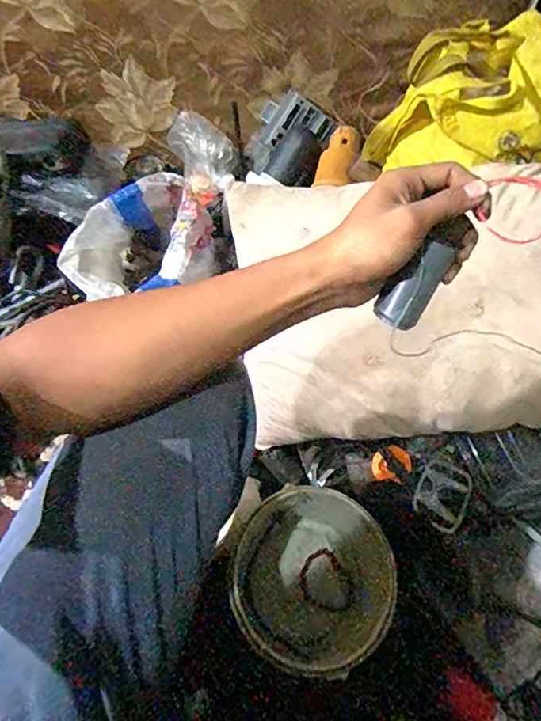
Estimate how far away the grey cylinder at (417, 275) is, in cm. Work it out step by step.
Edge pixels: (456, 218), (389, 326)
Actual size ≈ 9.8 cm
Size in pixels = √((456 − 389)² + (326 − 218)²) = 127 px
Focal length ≈ 480 px
Depth = focal length × actual size ÷ size in pixels = 480 × 9.8 ÷ 127 = 37.0 cm
